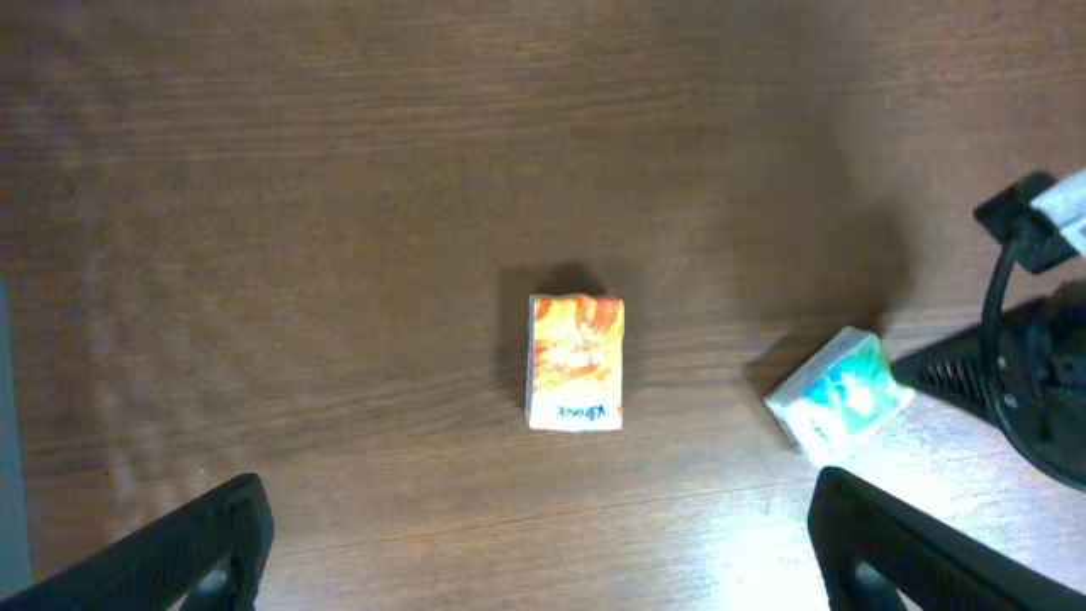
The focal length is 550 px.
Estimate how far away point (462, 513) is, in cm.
33.6
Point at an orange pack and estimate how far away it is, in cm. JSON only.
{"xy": [579, 321], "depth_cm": 30.6}
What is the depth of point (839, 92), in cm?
34.8
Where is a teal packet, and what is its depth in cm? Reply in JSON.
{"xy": [842, 396], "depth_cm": 33.0}
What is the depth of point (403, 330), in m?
0.328
